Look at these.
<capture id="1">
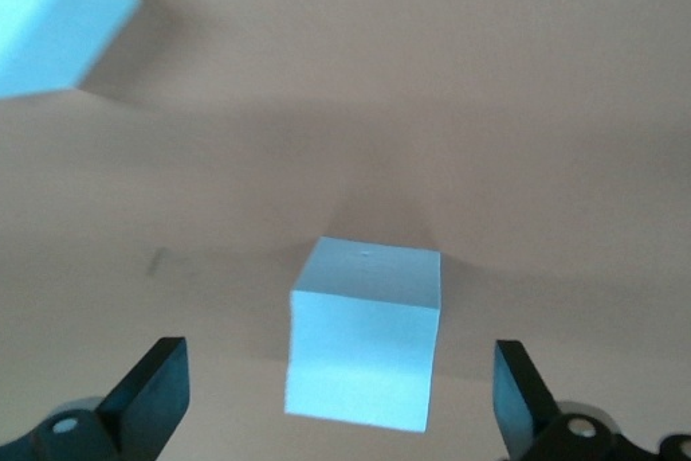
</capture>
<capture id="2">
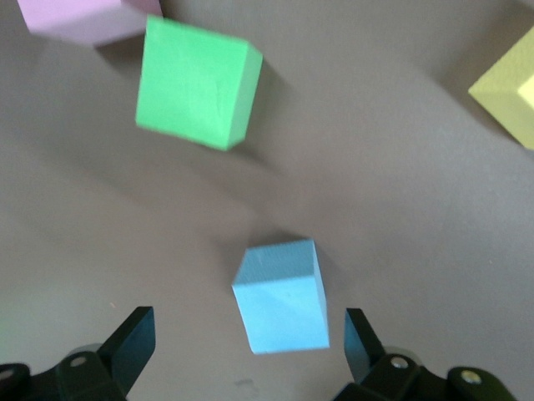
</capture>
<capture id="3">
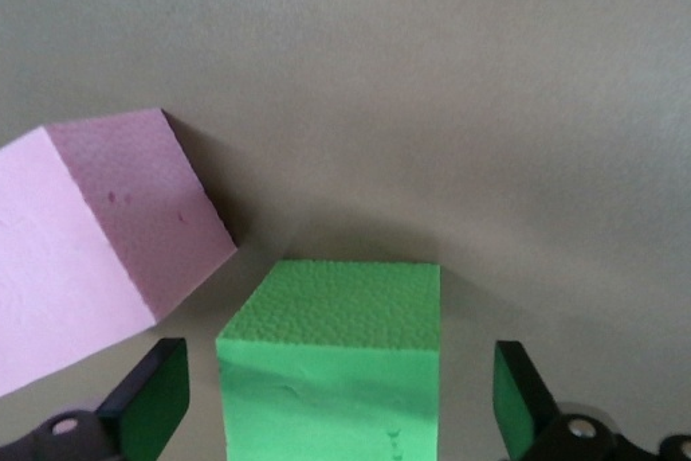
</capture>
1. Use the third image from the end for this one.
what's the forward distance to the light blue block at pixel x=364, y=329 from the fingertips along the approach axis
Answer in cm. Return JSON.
{"estimate_cm": 4}
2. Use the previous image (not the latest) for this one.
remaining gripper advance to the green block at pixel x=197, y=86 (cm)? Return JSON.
{"estimate_cm": 4}
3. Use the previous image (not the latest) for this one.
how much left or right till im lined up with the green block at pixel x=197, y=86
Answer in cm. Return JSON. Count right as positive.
{"right_cm": -3}
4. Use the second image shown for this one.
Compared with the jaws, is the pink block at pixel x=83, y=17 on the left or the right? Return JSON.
{"estimate": "left"}
